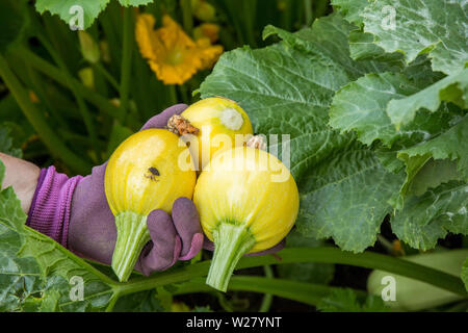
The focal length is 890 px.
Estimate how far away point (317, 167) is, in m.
0.988
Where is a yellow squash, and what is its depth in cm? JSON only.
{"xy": [144, 188], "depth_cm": 86.4}
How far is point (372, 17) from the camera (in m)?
0.910
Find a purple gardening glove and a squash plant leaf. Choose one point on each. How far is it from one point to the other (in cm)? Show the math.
Purple gardening glove: at (96, 219), depth ≈ 96.0 cm
Squash plant leaf: at (304, 117), depth ≈ 99.1 cm
Offset across the image ≈ 25.2 cm
Depth offset = 99.1 - 96.0 = 3.1 cm
Distance = √(offset across the image² + depth offset²) = √(25.2² + 3.1²) = 25.4 cm
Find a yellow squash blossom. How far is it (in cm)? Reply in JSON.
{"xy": [173, 50], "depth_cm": 129.6}
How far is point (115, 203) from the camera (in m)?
0.885
